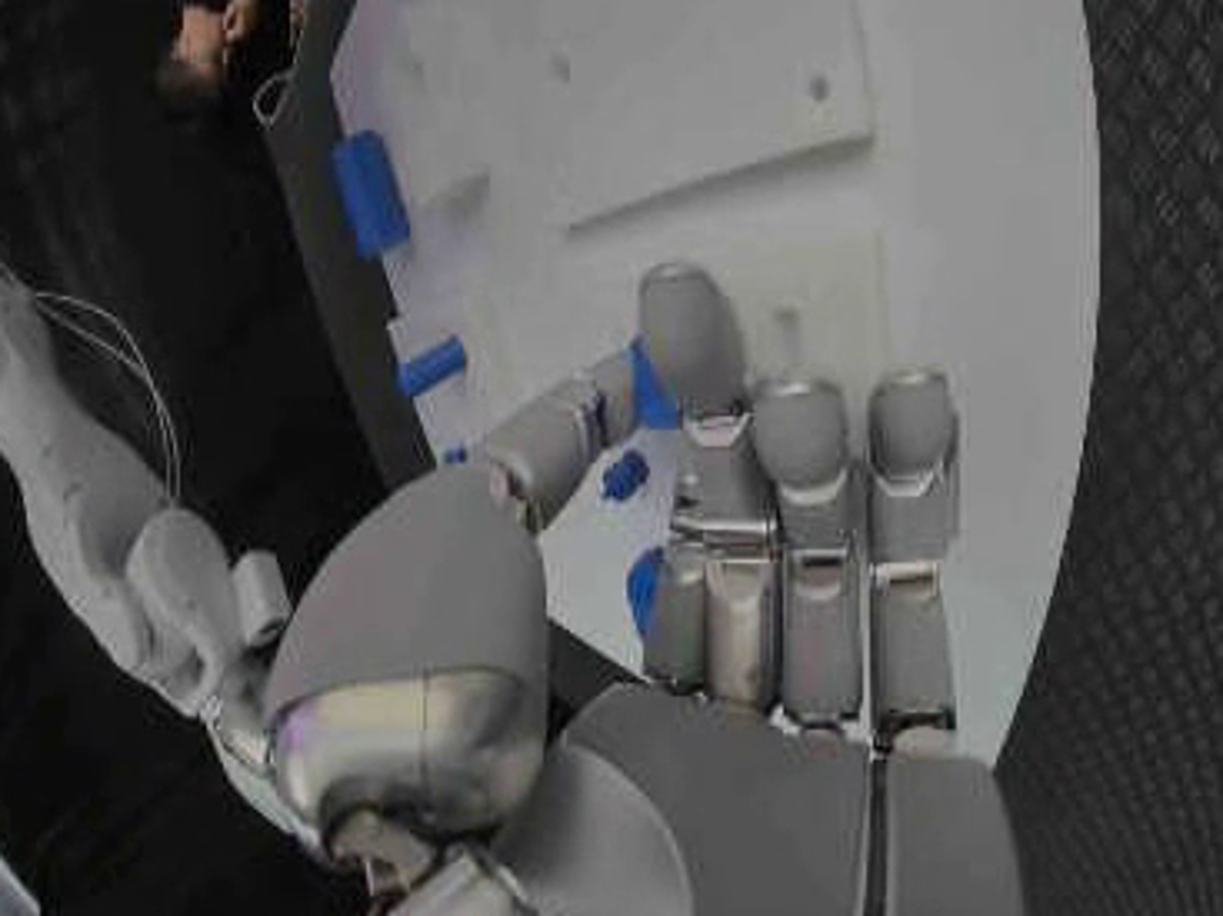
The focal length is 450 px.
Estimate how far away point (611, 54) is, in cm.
11.3
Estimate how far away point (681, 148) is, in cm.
11.3
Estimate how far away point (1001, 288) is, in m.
0.08
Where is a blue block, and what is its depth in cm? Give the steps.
Pixel: (371, 194)
Edges: (351, 139), (387, 246)
Size in the image = sqrt((387 - 351)^2 + (246 - 139)^2) = 113 px
True size ≈ 5.7 cm
Depth = focal length * true size / size in the image = 450 * 5.7 / 113 = 22.7 cm
